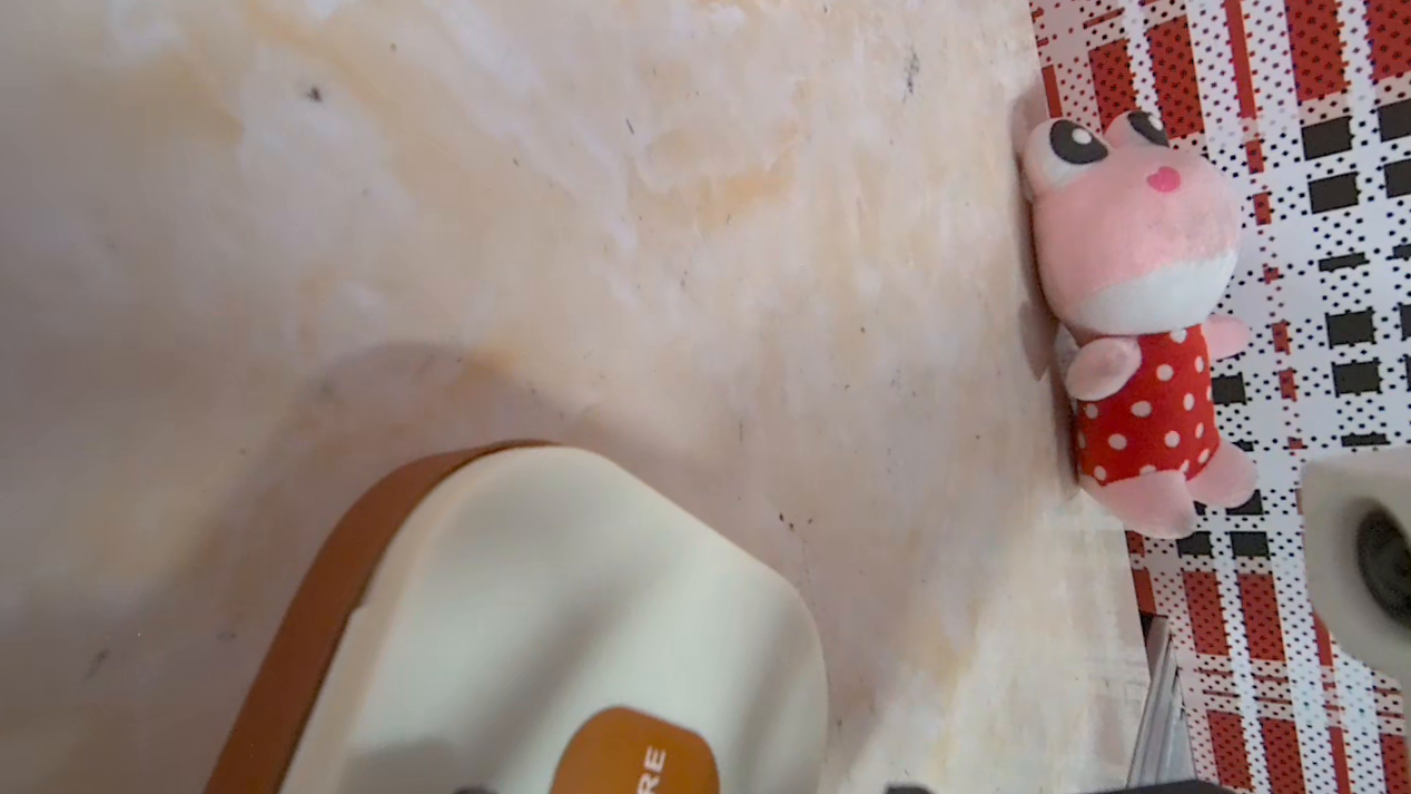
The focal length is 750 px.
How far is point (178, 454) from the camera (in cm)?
9.8
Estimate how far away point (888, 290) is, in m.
0.263
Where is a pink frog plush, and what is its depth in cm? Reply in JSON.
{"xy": [1136, 214], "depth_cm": 35.0}
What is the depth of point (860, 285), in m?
0.247
